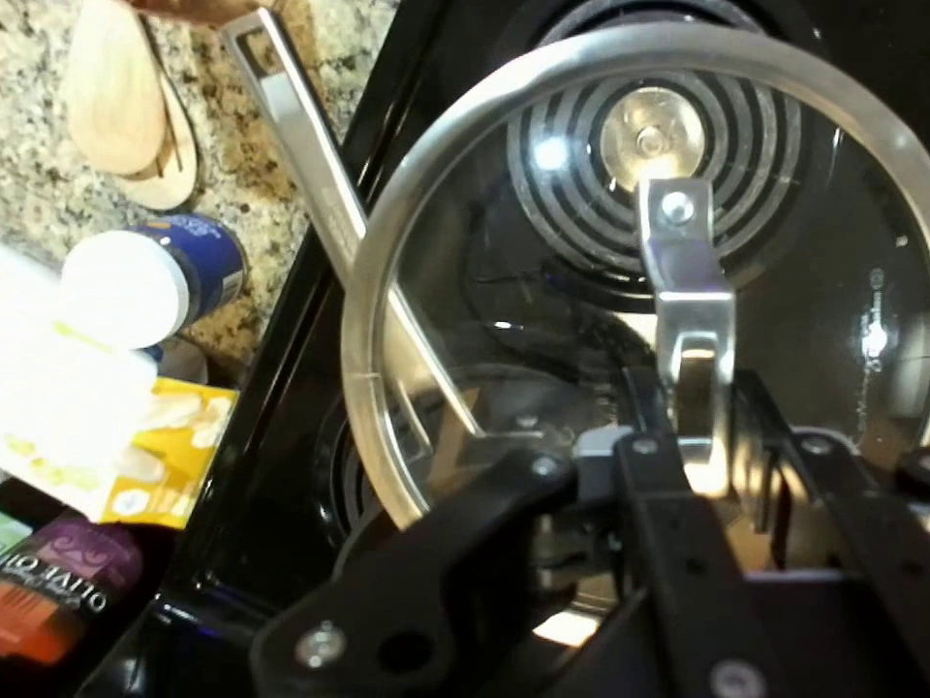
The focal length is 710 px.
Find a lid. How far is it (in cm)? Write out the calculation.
Position in the image: (124, 284)
Edge pixels: (62, 271), (187, 307)
Size in the image = sqrt((187 - 62)^2 + (307 - 271)^2) = 130 px
Real size ≈ 6.9 cm
Distance = focal length * real size / size in the image = 710 * 6.9 / 130 = 37.7 cm
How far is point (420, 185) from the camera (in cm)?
19.1
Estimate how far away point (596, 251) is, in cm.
20.1
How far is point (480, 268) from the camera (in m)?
0.203
